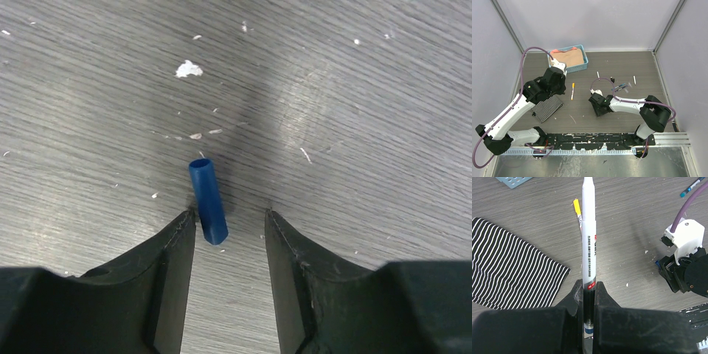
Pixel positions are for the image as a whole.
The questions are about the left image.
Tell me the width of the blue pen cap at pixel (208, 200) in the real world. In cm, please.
1.1 cm
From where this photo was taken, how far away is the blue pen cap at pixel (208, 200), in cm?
13.5 cm
